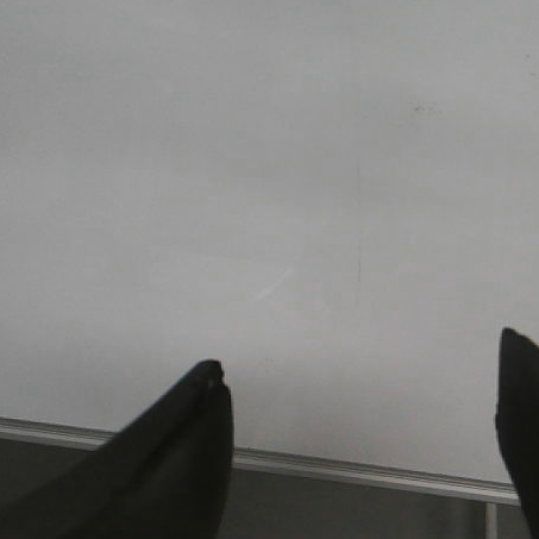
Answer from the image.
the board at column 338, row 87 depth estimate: 28.4 centimeters
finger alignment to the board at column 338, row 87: left: 1.3 centimeters, up: 4.0 centimeters
